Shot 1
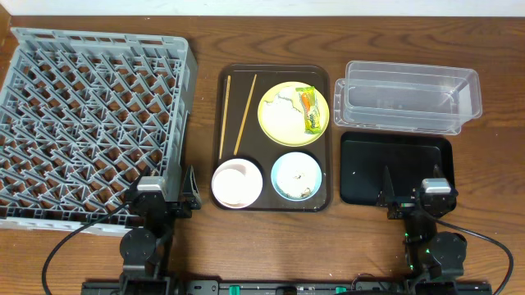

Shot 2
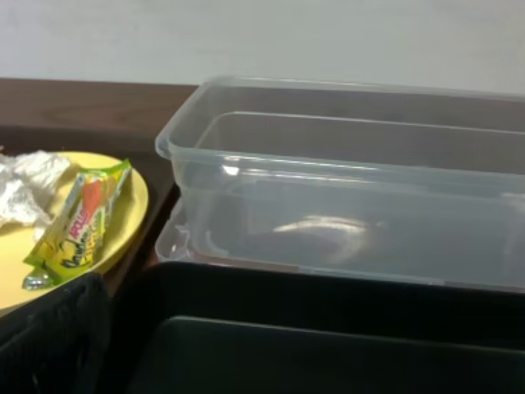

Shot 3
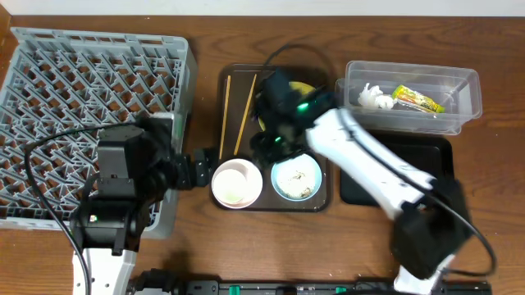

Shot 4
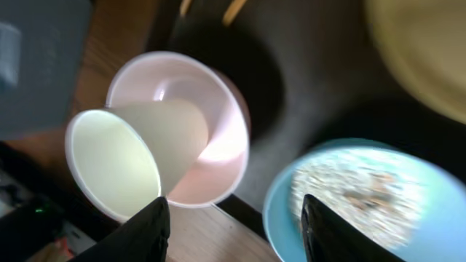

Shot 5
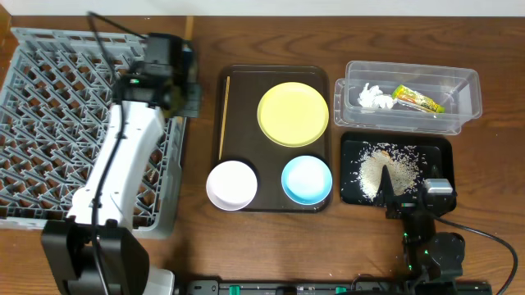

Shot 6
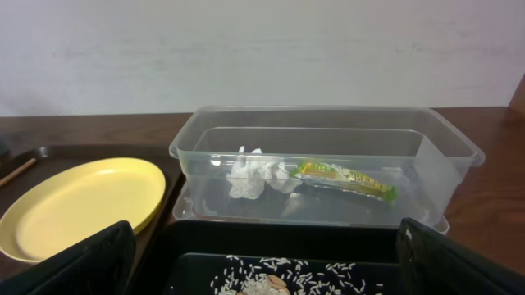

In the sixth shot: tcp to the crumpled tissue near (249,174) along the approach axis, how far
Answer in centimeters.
Estimated 17.6 cm.
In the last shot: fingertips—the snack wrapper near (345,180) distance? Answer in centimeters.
The gap is 20.8 cm.
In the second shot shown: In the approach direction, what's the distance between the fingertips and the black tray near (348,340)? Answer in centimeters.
Something like 12.7 cm.
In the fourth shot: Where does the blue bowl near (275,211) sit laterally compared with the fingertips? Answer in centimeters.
3.4 cm to the right.
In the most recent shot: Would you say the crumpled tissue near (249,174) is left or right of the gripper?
Left, I think.
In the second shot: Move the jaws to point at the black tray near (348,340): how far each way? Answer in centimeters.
Go 1.9 cm to the right and 15.1 cm down.
